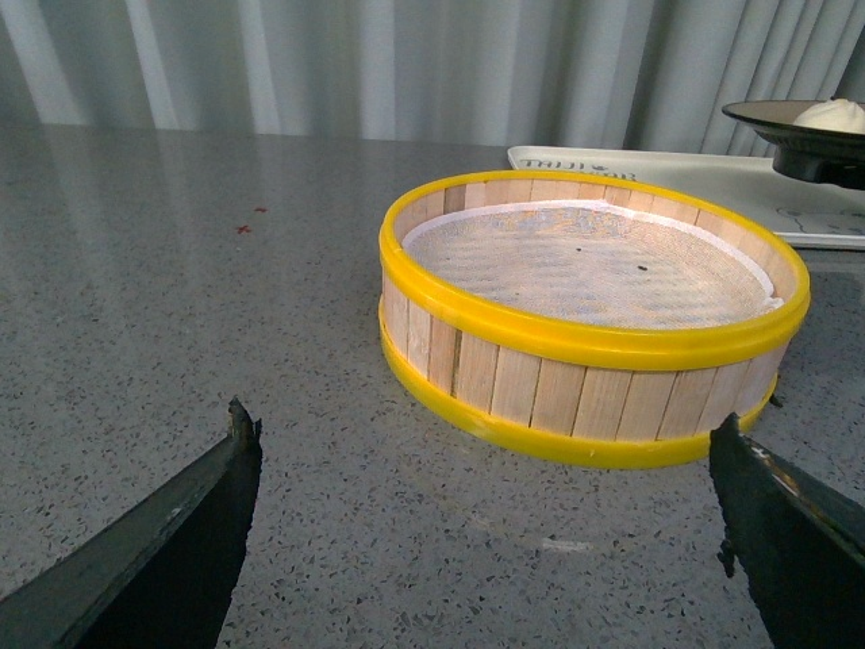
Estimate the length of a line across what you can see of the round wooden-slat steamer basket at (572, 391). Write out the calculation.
Physical size ~ 18.1 cm
Edges: (382, 289), (783, 349)
Apparent size = sqrt((783 - 382)**2 + (349 - 289)**2) = 405 px
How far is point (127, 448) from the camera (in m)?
0.228
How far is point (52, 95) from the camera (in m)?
0.705
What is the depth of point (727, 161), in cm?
69.8
